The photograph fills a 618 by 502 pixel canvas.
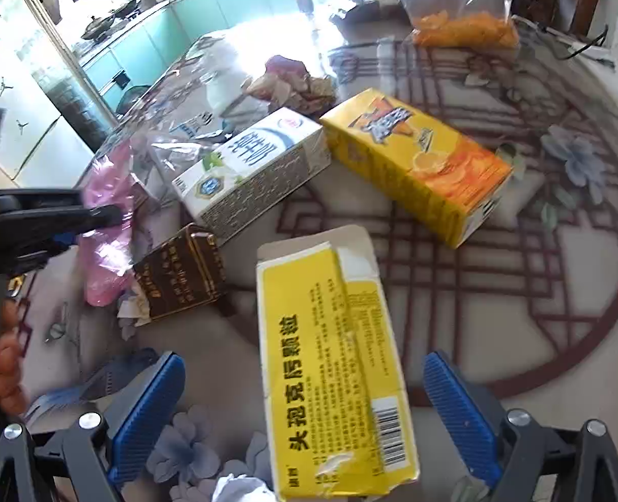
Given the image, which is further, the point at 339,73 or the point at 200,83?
the point at 200,83

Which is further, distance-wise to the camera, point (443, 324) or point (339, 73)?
point (339, 73)

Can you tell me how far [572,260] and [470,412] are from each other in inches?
6.24

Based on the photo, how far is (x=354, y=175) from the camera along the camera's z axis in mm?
229

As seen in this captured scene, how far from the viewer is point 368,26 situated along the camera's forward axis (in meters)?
0.398

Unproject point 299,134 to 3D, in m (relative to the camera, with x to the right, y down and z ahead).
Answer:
(-0.007, -0.082, 0.209)

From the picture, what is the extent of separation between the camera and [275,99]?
0.266m

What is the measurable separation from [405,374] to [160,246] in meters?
0.163

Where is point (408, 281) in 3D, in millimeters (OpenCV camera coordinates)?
(58, 17, 177)

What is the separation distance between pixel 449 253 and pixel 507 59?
327 mm

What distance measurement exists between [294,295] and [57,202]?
0.151 metres

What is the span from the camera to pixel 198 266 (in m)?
0.183

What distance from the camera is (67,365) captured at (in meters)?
0.201

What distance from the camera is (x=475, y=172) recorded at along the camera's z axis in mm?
161

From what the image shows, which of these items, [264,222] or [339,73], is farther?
[339,73]

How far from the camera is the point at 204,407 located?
163 millimetres

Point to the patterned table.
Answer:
[561,264]

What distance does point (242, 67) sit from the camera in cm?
39.3
